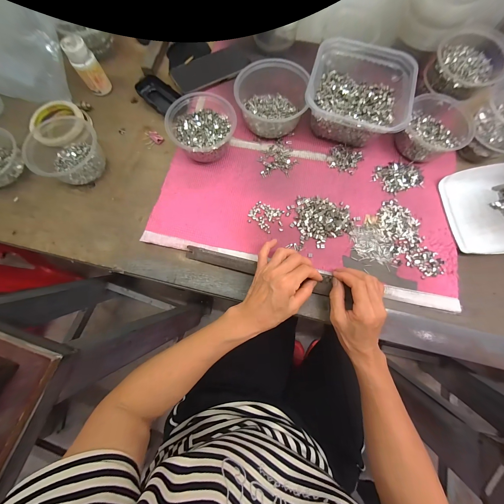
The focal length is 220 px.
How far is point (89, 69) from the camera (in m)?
0.41
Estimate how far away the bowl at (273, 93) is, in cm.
40.7
